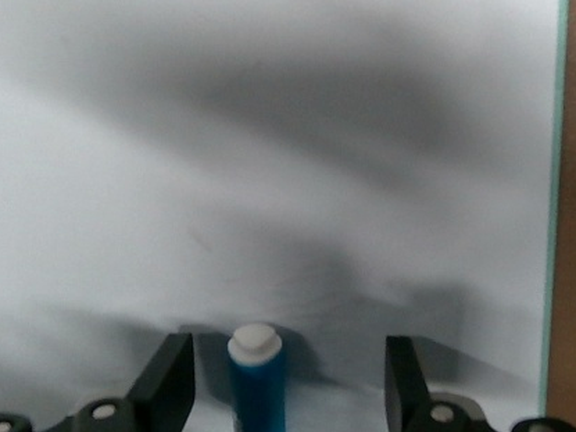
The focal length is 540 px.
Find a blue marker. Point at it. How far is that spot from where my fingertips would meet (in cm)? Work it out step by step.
Where the fingertips would meet: at (292, 364), depth: about 16.4 cm
Blue marker: at (257, 410), depth: about 15.3 cm
Ahead = object depth - fingertip depth = 15.3 - 16.4 = -1.1 cm
Right of the fingertips: about -0.9 cm
Down from the fingertips: about 0.9 cm
Distance = sqrt(ahead^2 + right^2 + down^2) = sqrt((-1.1)^2 + (-0.9)^2 + 0.9^2) = 1.7 cm
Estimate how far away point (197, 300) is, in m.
0.156
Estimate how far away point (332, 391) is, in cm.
16.3
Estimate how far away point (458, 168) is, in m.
0.142
